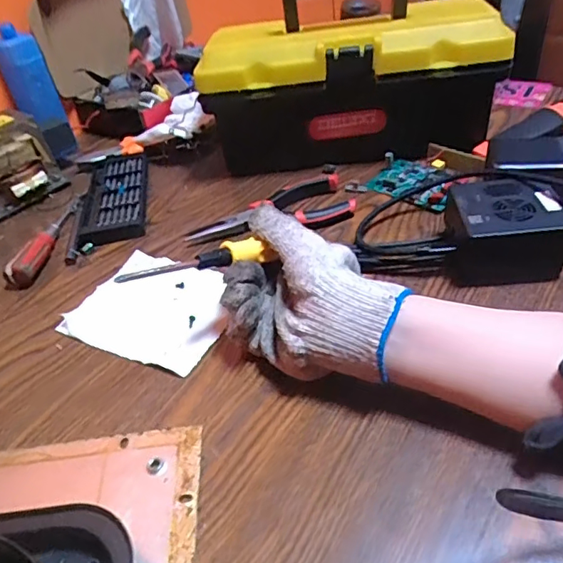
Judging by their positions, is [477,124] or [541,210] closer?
[541,210]

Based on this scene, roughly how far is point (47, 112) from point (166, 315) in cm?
35.8

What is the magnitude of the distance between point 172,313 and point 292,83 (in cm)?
24.5

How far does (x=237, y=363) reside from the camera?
0.376 meters

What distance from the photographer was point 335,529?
282mm

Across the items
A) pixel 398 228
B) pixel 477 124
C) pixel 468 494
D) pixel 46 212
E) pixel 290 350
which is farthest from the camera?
pixel 46 212

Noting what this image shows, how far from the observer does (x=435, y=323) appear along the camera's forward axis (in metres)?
0.305

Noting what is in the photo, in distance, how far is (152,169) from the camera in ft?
1.986

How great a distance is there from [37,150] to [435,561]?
1.755ft

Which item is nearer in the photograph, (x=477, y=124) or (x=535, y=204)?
(x=535, y=204)

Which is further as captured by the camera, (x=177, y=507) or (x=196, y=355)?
(x=196, y=355)

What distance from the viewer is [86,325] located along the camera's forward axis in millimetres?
422

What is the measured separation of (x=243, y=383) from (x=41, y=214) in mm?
349

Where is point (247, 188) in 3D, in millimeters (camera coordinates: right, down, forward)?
(-35, -97, 549)

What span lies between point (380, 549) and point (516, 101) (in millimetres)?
529

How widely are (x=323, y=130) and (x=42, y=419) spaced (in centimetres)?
36.7

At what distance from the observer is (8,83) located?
610 millimetres

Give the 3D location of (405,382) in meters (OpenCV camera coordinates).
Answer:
(0.074, 0.060, 0.314)

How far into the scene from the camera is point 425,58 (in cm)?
48.1

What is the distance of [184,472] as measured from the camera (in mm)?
314

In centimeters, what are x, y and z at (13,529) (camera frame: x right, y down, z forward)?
(-14.0, 12.9, 27.5)

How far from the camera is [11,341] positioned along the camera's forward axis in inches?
16.62

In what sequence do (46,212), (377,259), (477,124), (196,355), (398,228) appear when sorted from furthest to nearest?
(46,212) → (477,124) → (398,228) → (377,259) → (196,355)
